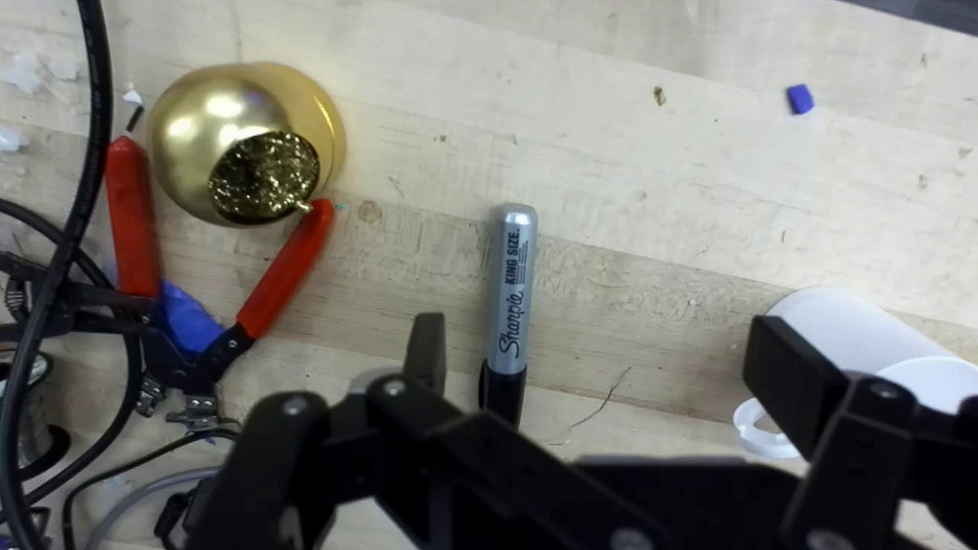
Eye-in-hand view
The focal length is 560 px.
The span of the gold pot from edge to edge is 0.080 m.
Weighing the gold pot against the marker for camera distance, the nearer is the gold pot.
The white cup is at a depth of 0.253 m.
